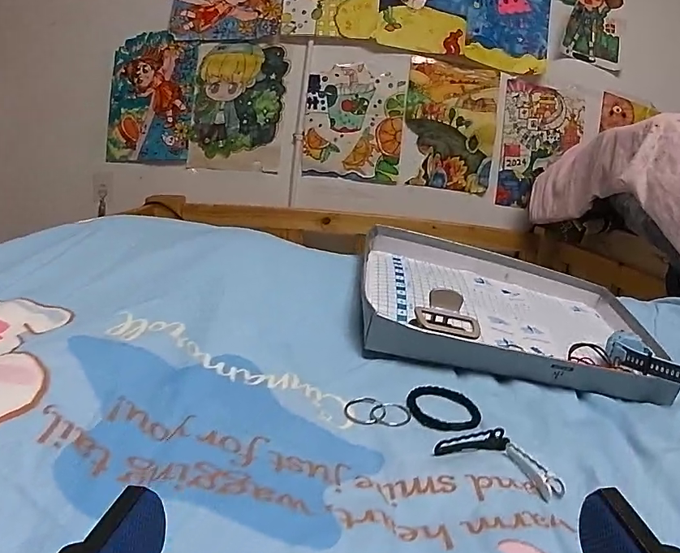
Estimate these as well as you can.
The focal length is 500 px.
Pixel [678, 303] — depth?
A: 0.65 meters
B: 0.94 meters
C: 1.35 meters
A

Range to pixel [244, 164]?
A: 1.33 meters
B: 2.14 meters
A

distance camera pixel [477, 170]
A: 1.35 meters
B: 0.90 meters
A

